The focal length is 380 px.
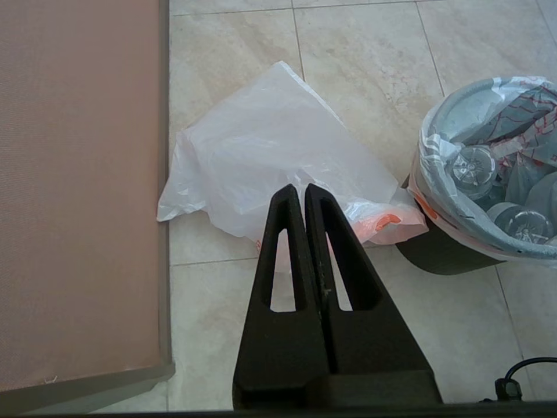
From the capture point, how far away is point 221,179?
1.724 feet

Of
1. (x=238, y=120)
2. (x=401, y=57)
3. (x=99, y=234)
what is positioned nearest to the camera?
(x=99, y=234)

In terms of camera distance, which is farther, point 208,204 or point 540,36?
point 540,36

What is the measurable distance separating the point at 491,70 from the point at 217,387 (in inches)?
34.63

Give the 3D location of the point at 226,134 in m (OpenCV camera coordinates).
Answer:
(-0.080, -0.110, 0.572)

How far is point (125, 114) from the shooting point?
0.566m

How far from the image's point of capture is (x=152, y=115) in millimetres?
681

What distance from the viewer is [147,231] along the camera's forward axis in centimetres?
56.9

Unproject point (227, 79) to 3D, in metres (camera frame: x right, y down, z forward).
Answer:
(-0.116, -0.284, 0.839)

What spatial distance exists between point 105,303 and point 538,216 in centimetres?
55.3

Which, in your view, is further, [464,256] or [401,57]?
[401,57]

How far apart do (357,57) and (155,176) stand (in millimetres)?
537

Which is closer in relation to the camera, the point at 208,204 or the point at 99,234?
the point at 99,234

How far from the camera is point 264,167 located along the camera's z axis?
1.675 ft

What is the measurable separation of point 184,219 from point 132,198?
0.159 meters

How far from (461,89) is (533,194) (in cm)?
19.2

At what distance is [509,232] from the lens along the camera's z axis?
527 millimetres

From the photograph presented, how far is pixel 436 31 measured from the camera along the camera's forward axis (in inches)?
36.11

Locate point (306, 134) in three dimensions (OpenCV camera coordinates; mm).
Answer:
(40, -114, 595)

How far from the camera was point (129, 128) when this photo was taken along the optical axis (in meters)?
0.572

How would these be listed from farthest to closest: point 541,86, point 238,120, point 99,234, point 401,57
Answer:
point 401,57, point 238,120, point 541,86, point 99,234

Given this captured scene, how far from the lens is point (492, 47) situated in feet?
2.973

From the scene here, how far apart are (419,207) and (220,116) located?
0.350 meters
